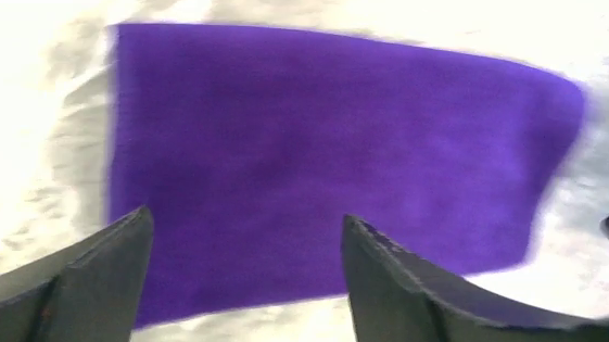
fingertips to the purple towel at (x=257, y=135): 7.3 centimetres
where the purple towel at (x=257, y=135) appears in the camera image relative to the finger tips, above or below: above
